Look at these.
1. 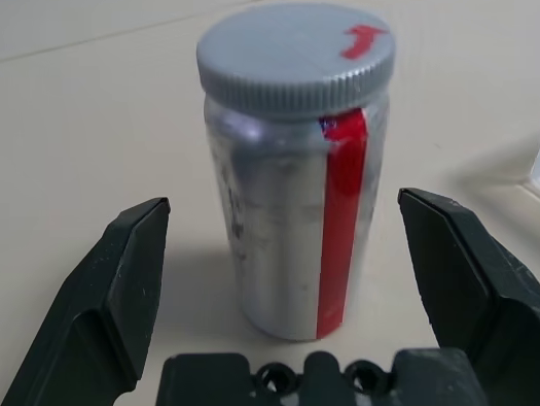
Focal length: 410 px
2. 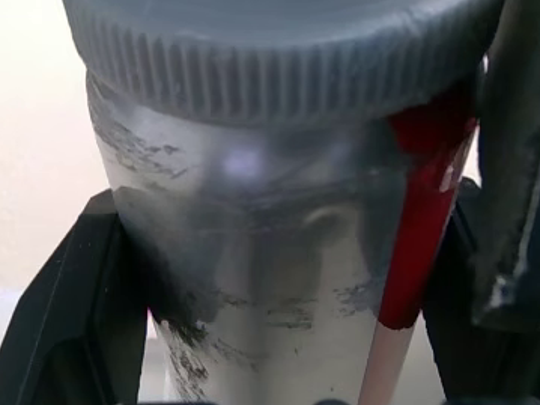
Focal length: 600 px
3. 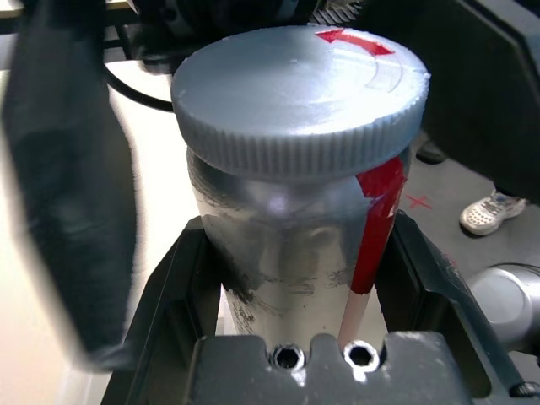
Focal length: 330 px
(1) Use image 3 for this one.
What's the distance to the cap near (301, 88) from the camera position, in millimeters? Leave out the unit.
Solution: 75
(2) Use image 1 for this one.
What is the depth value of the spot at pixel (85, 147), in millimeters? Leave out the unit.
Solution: 256
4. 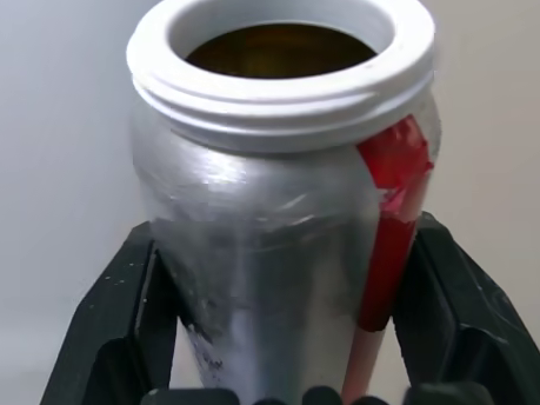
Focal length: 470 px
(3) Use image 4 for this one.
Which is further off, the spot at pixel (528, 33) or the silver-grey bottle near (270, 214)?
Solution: spot at pixel (528, 33)
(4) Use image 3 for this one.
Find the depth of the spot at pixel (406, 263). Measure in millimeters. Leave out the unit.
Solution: 97
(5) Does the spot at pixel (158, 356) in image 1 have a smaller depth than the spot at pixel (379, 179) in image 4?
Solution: no
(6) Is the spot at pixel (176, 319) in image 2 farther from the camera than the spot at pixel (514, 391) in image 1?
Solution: yes
